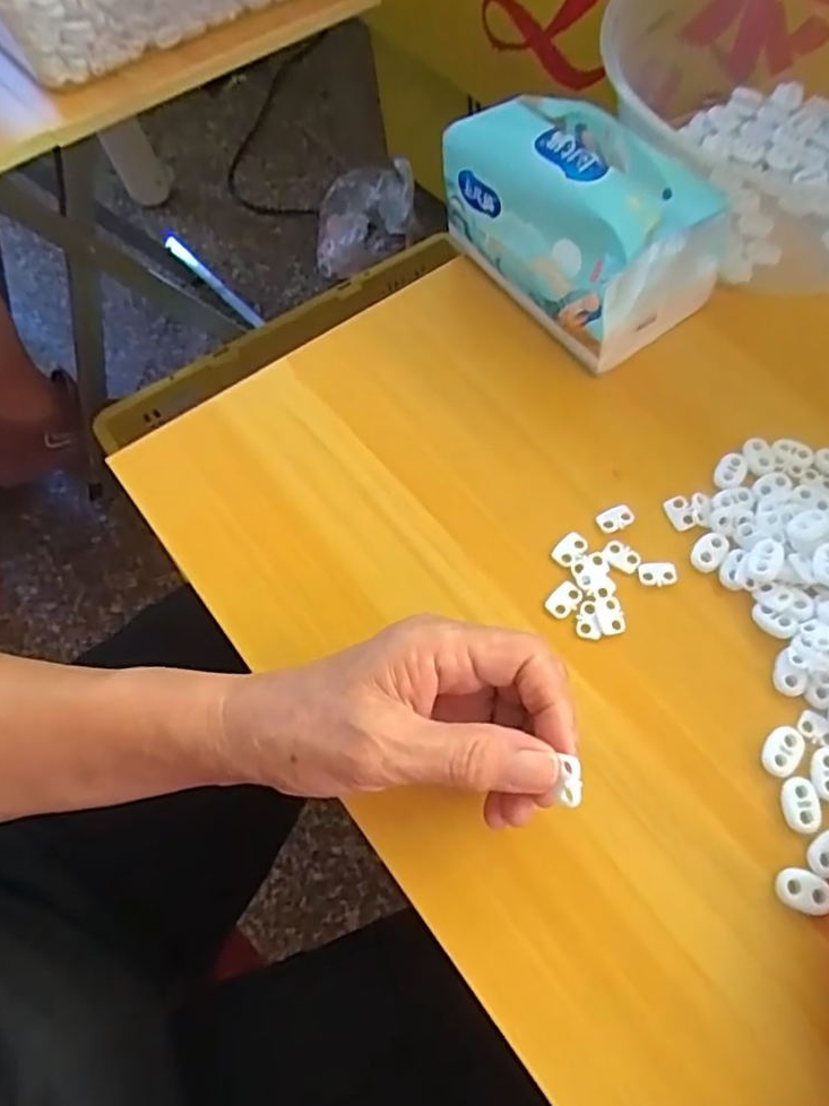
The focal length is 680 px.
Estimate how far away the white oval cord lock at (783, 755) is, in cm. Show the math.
Edge pixels: (783, 726), (783, 779)
Physical size ≈ 2.4 cm
Size in the image = 779 - 726 = 53 px
Distance = focal length × physical size / size in the image = 680 × 2.4 / 53 = 30.8 cm
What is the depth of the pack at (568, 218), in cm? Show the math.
Edge pixels: (470, 114), (690, 315)
Physical size ≈ 17.1 cm
Size in the image = √((690 - 470)² + (315 - 114)²) = 298 px
Distance = focal length × physical size / size in the image = 680 × 17.1 / 298 = 39.0 cm
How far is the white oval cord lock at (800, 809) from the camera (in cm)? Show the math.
Edge pixels: (794, 776), (806, 835)
Physical size ≈ 2.6 cm
Size in the image = √((806 - 794)² + (835 - 776)²) = 60 px
Distance = focal length × physical size / size in the image = 680 × 2.6 / 60 = 29.5 cm
